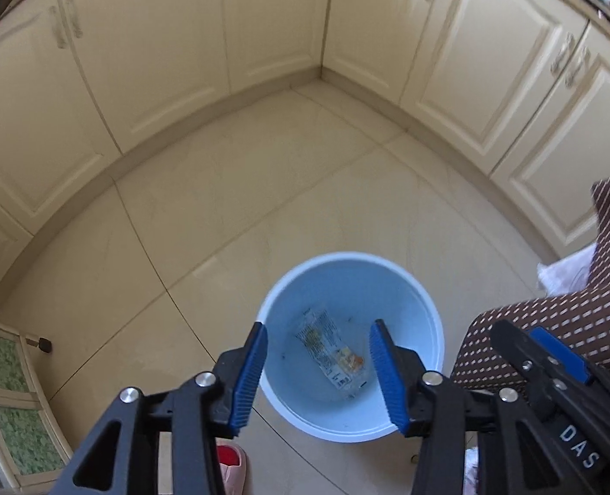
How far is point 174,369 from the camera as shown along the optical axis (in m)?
0.496

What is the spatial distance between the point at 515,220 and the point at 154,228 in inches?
44.78

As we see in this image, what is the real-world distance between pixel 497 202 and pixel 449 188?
192 mm

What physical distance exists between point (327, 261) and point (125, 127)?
2.406 ft

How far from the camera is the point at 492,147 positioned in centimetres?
63.2

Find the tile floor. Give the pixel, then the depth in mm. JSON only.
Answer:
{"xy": [210, 213], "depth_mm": 677}

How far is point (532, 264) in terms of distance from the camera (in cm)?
66.3

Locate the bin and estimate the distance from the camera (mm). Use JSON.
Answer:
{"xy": [418, 304], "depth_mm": 339}

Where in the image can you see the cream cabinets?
[150, 58]

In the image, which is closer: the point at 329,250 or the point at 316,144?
the point at 329,250

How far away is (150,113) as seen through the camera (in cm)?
63.9

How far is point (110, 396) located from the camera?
1.447ft

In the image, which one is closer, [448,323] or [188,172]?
[448,323]

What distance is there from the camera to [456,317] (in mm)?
579

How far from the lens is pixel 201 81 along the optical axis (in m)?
0.683

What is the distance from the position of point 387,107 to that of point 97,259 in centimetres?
111.2

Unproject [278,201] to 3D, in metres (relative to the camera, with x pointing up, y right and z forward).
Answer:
(0.123, -0.070, 0.703)

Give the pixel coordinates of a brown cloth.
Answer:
(609,300)

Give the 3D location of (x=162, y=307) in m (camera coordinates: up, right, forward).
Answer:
(-0.138, -0.339, 0.556)

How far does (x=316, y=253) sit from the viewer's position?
64.0cm

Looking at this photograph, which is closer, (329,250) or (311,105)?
(329,250)
